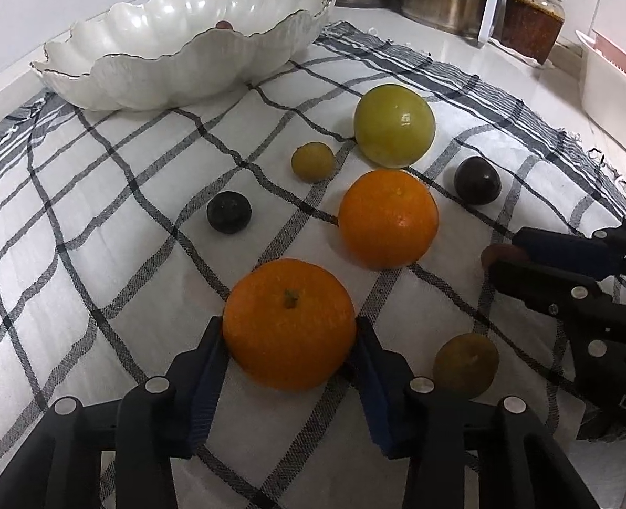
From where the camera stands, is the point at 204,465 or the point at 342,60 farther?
the point at 342,60

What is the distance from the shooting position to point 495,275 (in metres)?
0.13

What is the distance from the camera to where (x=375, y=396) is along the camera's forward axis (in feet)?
0.27

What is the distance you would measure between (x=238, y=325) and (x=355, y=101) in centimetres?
19.9

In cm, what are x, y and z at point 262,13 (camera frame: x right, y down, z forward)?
(-5.2, -27.3, 28.8)

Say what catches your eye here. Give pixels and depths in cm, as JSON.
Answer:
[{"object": "orange", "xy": [289, 324], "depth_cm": 9.4}, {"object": "white scalloped bowl", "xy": [188, 53], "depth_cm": 14.9}, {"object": "large green fruit", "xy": [394, 124], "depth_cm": 15.5}, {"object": "checked cloth", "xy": [30, 305], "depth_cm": 12.2}]

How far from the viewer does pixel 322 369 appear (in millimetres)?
98

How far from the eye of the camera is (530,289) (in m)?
0.11

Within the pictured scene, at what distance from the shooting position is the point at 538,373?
0.12 meters

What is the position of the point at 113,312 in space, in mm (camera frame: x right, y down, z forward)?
(-91, 28, 126)

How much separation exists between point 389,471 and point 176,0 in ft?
1.57

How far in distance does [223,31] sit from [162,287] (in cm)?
14.2

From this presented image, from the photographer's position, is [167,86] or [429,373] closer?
[429,373]

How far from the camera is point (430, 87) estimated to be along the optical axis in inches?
9.95

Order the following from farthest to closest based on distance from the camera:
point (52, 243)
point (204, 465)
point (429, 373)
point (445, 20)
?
point (445, 20), point (52, 243), point (429, 373), point (204, 465)

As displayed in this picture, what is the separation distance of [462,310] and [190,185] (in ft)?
0.51

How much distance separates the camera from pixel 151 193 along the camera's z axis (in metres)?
0.17

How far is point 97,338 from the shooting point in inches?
4.67
